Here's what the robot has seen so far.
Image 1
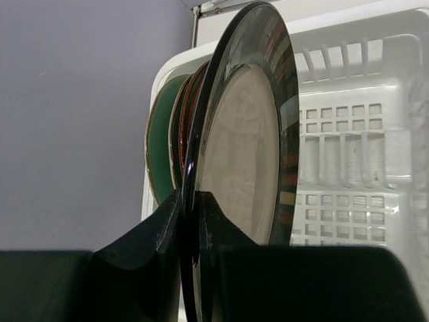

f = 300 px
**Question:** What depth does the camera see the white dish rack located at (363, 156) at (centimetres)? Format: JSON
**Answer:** {"estimate_cm": 40.0}

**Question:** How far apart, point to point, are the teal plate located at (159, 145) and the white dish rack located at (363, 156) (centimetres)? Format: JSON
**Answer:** {"estimate_cm": 26.7}

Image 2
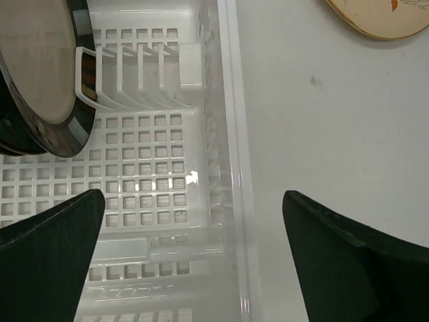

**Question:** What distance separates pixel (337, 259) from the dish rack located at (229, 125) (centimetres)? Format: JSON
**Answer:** {"estimate_cm": 16.2}

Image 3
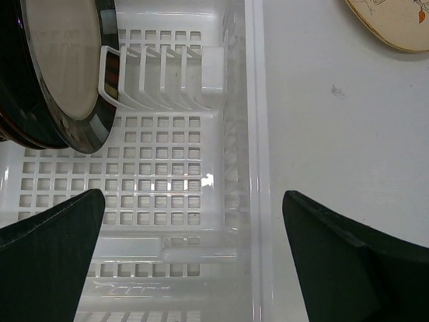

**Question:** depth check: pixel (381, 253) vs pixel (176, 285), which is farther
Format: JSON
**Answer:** {"estimate": "pixel (176, 285)"}

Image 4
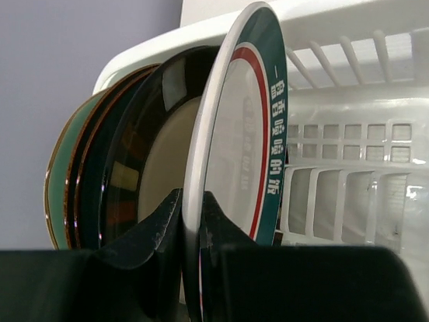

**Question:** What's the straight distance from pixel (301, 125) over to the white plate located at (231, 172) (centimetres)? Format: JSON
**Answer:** {"estimate_cm": 13.8}

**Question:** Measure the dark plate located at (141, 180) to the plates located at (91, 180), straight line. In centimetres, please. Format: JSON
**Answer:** {"estimate_cm": 3.2}

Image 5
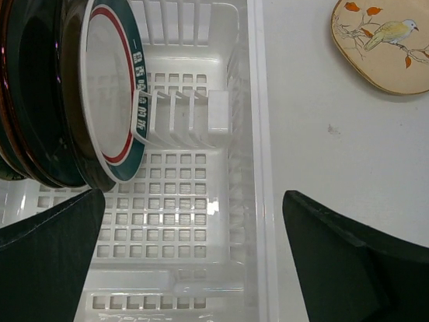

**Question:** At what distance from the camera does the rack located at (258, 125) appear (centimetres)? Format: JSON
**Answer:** {"estimate_cm": 27.8}

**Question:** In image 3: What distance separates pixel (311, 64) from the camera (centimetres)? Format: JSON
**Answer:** {"estimate_cm": 41.6}

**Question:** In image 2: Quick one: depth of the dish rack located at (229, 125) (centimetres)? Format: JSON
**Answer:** {"estimate_cm": 24.1}

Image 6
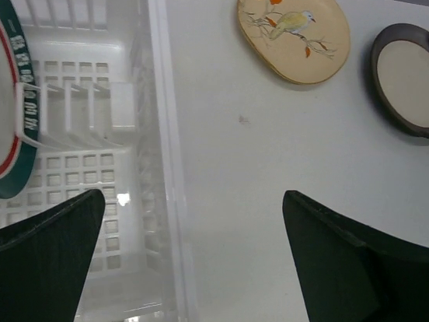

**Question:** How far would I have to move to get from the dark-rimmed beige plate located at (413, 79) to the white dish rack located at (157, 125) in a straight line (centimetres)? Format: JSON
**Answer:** {"estimate_cm": 53.0}

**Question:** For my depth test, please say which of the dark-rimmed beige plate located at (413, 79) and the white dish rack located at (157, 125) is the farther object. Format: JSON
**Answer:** {"estimate": "dark-rimmed beige plate"}

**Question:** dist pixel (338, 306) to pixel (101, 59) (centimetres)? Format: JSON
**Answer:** {"estimate_cm": 38.3}

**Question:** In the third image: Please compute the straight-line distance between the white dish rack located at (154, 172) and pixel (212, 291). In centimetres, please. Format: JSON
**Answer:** {"estimate_cm": 15.6}

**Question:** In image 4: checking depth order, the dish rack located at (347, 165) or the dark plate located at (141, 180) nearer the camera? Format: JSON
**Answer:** {"estimate": "dark plate"}

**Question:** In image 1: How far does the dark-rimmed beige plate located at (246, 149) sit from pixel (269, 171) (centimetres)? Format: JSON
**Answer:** {"estimate_cm": 5.1}

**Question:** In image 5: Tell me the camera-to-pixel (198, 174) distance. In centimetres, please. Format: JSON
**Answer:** {"estimate_cm": 40.4}

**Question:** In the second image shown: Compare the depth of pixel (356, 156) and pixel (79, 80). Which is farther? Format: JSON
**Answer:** {"estimate": "pixel (356, 156)"}

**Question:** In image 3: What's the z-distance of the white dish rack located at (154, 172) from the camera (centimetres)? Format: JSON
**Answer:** {"estimate_cm": 36.6}

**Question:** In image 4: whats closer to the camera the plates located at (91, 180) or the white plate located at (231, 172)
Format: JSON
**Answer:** {"estimate": "plates"}

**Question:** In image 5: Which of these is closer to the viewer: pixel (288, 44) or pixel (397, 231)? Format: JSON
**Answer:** {"estimate": "pixel (397, 231)"}

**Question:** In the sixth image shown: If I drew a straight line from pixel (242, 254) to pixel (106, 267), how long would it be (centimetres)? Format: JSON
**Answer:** {"estimate_cm": 17.0}

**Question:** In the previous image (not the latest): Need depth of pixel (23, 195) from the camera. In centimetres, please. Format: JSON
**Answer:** {"estimate_cm": 36.9}

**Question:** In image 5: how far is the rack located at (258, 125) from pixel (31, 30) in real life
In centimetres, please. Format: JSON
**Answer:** {"estimate_cm": 19.6}

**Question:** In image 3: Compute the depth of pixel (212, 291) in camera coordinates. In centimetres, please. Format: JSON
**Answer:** {"estimate_cm": 35.3}

